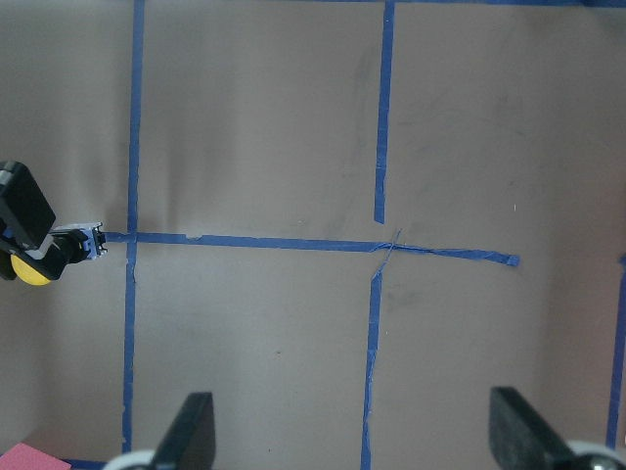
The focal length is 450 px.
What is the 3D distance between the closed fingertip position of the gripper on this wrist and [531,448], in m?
0.062

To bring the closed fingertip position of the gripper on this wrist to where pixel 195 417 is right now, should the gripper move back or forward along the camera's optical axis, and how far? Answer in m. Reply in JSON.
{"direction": "back", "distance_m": 0.033}

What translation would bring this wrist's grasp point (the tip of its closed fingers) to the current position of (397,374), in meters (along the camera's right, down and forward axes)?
(0.069, 0.077, 0.283)

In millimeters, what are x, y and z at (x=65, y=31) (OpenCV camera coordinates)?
(-244, -201, 443)

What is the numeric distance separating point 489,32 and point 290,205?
0.247 meters

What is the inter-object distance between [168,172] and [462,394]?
14.12 inches

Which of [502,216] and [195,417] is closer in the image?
[195,417]

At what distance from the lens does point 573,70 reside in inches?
16.68

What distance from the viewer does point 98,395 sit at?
1.502 ft

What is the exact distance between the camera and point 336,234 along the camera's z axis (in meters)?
0.441

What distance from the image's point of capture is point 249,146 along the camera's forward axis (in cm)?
44.0

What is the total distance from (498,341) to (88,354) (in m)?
0.406

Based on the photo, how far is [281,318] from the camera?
446 millimetres

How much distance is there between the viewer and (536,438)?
0.115 m

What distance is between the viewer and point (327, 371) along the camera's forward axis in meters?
0.447

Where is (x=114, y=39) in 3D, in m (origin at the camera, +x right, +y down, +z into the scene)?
(-0.194, -0.192, 0.441)

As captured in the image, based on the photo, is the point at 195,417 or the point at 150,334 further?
the point at 150,334

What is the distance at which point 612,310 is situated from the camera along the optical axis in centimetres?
43.2

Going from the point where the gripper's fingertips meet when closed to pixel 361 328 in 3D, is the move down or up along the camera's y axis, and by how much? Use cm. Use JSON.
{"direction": "down", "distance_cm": 3.2}

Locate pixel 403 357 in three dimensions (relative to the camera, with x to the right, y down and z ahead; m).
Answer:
(0.087, 0.118, 0.443)

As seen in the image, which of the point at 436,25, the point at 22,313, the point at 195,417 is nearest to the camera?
the point at 195,417

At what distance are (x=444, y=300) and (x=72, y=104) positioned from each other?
0.411 metres

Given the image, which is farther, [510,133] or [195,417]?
[510,133]

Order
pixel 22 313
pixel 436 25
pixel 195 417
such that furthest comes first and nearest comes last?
pixel 22 313 → pixel 436 25 → pixel 195 417

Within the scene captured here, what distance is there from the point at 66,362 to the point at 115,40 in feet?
1.063

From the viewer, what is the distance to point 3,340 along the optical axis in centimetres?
46.0

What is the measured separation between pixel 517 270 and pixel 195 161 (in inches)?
12.94
